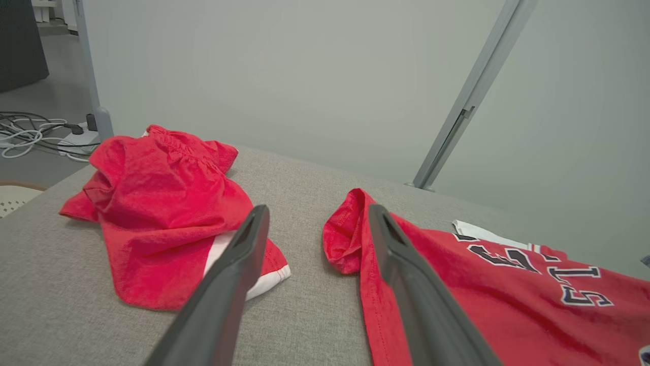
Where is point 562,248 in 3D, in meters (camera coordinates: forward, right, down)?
(0.409, 0.406, 0.122)

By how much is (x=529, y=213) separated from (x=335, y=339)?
36.09 inches

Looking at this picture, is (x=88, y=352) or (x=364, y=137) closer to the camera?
(x=88, y=352)

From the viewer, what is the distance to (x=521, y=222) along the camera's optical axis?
1.531 feet

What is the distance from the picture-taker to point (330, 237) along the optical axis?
281 millimetres

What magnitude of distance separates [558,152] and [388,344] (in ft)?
2.746

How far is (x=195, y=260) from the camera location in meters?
0.199

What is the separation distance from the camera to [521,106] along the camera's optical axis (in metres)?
0.651

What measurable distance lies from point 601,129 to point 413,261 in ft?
3.165

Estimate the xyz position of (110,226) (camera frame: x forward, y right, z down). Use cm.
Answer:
(19.5, -17.1, 4.0)

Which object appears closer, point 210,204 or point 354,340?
point 354,340

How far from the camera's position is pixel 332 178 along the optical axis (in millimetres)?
424

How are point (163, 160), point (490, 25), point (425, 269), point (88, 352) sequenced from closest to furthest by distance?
1. point (425, 269)
2. point (88, 352)
3. point (163, 160)
4. point (490, 25)

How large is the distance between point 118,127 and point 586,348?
3.412 feet

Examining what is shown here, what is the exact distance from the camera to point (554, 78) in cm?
60.9

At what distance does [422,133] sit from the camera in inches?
27.31

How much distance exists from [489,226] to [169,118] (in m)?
0.802

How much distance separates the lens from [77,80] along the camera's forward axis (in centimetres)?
138.4

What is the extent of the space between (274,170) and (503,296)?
327mm

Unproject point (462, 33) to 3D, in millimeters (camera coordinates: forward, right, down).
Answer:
(566, 319, -331)

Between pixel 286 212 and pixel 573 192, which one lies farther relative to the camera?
pixel 573 192

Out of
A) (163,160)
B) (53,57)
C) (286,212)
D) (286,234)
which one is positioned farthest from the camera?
(53,57)

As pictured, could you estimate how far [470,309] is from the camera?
0.765ft
